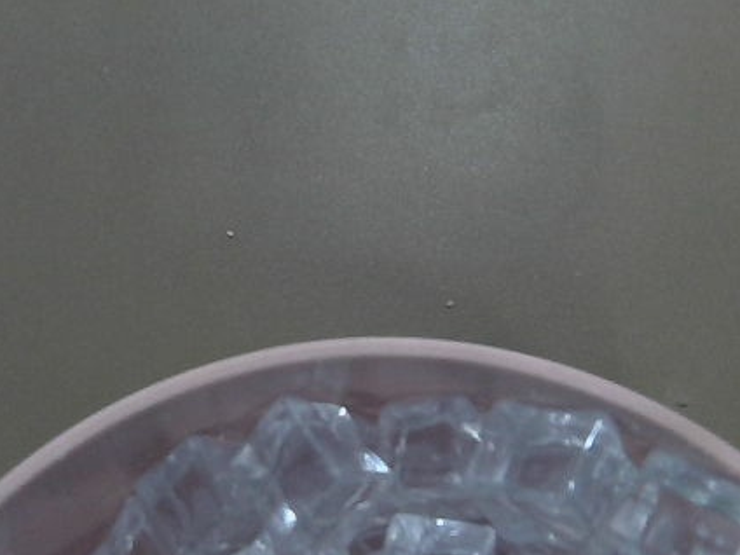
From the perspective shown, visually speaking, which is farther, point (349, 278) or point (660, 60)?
point (660, 60)

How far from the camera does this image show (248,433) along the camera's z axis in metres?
0.167

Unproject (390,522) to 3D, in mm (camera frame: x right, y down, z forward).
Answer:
(4, 51, 167)

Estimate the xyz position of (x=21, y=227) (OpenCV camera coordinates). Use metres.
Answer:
(-0.109, -0.016, 0.247)

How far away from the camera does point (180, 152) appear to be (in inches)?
10.01

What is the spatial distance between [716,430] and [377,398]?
0.130 metres

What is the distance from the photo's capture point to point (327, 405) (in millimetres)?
164

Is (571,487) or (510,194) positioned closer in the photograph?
(571,487)

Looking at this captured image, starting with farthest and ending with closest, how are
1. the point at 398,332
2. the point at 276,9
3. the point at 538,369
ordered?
the point at 276,9, the point at 398,332, the point at 538,369

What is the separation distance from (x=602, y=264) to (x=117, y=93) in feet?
0.531

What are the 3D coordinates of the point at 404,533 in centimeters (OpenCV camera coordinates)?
(0.7, 5.3, 16.7)

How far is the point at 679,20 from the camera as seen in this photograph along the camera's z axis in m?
0.271

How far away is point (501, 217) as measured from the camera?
0.254m

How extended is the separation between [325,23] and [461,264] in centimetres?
9.1

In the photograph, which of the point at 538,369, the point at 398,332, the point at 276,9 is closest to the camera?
the point at 538,369

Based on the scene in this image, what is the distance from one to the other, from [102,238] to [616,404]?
16.6 centimetres

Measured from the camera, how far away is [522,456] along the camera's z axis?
15.5cm

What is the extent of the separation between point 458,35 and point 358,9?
33 millimetres

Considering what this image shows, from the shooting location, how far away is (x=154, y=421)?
14.8cm

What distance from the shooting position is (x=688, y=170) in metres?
0.260

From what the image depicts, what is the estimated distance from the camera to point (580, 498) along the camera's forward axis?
151 mm

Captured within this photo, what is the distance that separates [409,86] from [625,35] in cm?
7.1

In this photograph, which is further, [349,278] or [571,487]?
[349,278]
